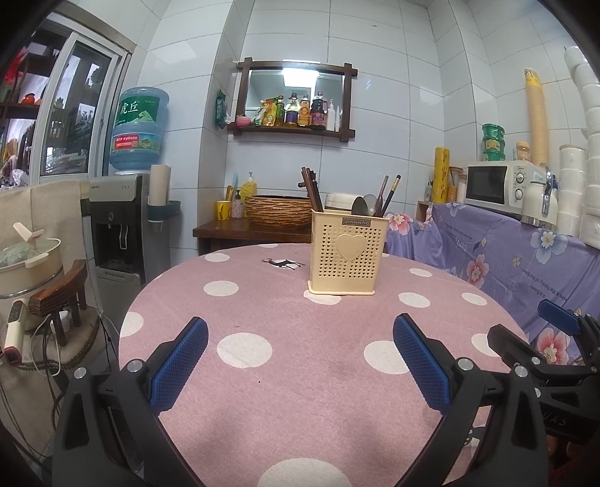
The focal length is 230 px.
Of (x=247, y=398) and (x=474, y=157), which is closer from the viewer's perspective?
(x=247, y=398)

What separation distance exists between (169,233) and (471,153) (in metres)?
1.782

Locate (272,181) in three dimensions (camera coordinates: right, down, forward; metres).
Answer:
(-0.172, -0.431, 1.376)

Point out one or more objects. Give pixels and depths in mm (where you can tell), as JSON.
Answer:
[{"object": "woven basket", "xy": [278, 212], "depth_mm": 996}, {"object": "microwave", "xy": [499, 185]}, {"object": "round table", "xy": [263, 412], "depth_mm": 174}, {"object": "cream utensil holder", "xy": [347, 251], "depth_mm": 415}]

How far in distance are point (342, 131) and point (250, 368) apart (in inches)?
53.69

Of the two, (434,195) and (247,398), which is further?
(434,195)

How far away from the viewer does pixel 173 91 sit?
83.4cm

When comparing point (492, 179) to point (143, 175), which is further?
point (492, 179)

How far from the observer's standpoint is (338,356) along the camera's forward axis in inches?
10.35

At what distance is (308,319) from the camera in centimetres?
34.7

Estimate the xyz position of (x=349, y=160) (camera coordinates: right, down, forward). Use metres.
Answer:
(0.306, -0.570, 1.350)

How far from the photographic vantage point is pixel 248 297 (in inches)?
15.81

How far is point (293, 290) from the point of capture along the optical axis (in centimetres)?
44.4

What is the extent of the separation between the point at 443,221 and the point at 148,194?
146.0cm

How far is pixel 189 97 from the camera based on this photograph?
85.3cm

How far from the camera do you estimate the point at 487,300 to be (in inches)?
16.18

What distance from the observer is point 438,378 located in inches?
2.44

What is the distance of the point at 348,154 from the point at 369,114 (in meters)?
0.327
